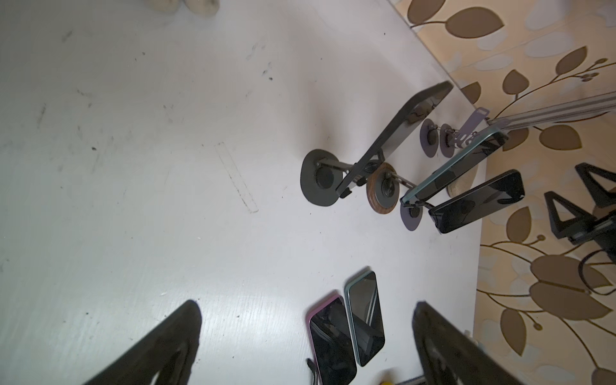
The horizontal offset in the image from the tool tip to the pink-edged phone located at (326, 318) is 29 mm to the right.
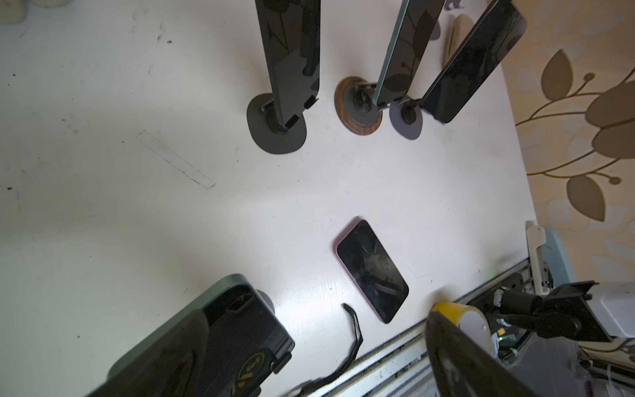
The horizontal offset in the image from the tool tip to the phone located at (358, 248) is 62 mm to the right.
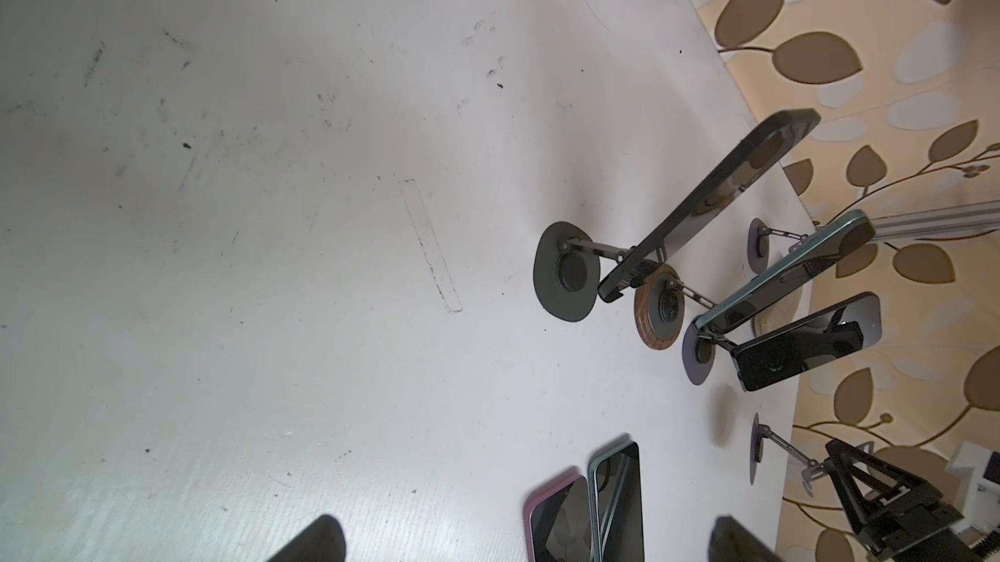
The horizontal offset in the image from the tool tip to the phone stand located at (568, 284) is 36 mm to the right.
